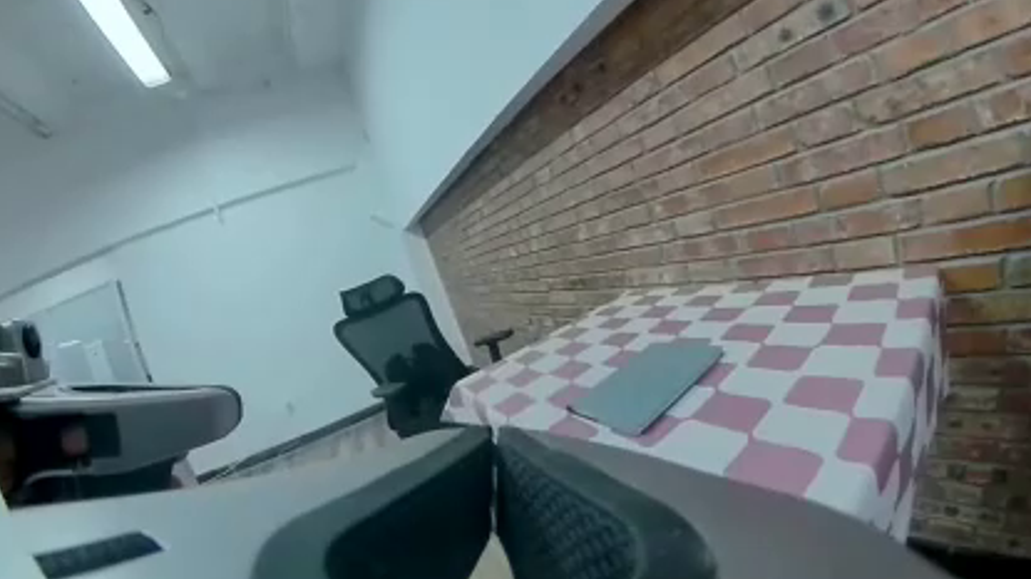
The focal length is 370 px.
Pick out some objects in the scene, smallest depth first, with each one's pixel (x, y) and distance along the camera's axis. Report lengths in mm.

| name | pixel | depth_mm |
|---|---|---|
| gray flat folder | [657, 376] | 531 |
| black office chair | [393, 334] | 1807 |

